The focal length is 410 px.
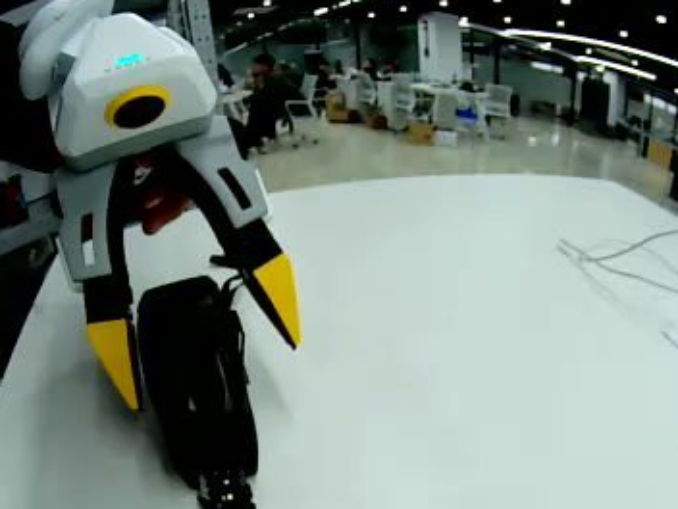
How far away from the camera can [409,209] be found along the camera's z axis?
512mm

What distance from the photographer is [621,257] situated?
1.416 feet

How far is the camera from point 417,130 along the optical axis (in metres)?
3.901

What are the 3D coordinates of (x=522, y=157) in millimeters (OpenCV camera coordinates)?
(1804, -1042, 3682)

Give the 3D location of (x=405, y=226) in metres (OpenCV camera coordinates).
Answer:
(0.075, -0.033, 0.459)

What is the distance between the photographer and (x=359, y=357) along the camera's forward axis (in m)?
0.255

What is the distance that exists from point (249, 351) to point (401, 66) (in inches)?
224.67

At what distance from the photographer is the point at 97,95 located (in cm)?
13.4

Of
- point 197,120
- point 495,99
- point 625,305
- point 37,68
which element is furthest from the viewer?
point 495,99

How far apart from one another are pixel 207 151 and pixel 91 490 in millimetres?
192

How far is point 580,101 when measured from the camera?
15.411ft

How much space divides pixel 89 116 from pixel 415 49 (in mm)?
5933

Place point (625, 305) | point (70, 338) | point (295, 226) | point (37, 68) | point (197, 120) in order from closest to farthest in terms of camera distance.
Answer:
point (37, 68) < point (197, 120) < point (70, 338) < point (625, 305) < point (295, 226)

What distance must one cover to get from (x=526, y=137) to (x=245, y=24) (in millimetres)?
3816

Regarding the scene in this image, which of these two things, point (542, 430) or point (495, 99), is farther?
point (495, 99)

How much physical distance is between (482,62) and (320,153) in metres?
3.116

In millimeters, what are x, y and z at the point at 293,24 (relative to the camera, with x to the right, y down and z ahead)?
(-482, -3284, 5059)

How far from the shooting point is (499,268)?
0.373 metres

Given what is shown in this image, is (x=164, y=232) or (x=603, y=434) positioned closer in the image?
(x=603, y=434)

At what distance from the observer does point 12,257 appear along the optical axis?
3.516 feet

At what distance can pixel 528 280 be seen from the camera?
0.356 meters

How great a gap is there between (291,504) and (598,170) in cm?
453.3
